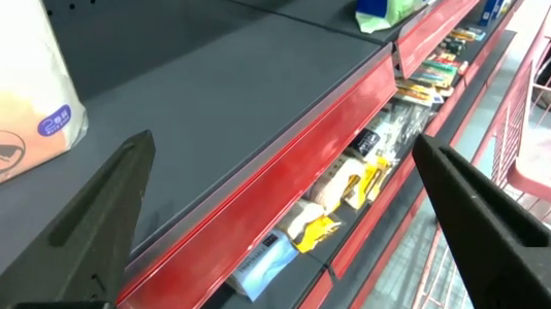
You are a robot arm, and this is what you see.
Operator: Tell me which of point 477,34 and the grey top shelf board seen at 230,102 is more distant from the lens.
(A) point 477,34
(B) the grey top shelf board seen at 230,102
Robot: A
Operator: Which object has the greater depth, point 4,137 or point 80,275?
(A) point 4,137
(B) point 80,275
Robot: A
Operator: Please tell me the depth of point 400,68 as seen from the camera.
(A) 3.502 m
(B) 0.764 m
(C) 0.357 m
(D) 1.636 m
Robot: C
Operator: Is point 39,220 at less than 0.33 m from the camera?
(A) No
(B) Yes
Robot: B
